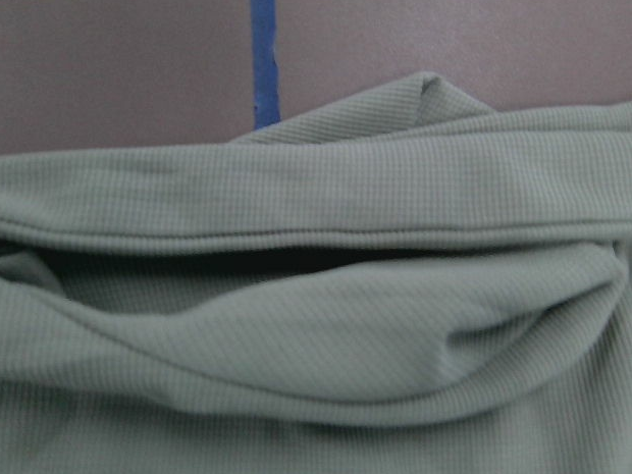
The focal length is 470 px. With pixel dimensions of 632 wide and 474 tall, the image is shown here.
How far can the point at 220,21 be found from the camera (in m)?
0.177

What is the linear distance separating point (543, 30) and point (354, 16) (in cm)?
7.3

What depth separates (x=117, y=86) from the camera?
17.4cm

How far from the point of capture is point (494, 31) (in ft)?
0.592

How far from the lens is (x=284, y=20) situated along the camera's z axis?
0.178 meters

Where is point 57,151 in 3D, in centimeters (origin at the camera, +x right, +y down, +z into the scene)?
(-9.3, -3.1, 17.0)

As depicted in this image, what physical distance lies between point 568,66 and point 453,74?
44 millimetres

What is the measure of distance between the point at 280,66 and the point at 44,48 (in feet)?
0.289

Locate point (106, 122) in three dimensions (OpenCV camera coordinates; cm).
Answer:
(-7.6, -4.2, 17.2)

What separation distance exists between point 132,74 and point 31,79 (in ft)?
0.121

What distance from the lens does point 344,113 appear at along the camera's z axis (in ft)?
0.564

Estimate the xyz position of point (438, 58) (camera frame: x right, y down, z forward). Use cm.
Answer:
(4.6, -6.8, 17.8)

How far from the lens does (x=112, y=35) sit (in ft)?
0.577

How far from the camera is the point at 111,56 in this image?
6.89 inches

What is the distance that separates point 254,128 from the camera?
0.172 meters

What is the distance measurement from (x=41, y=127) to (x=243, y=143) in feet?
0.243

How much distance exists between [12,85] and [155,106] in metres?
0.053

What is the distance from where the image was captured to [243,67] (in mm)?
175
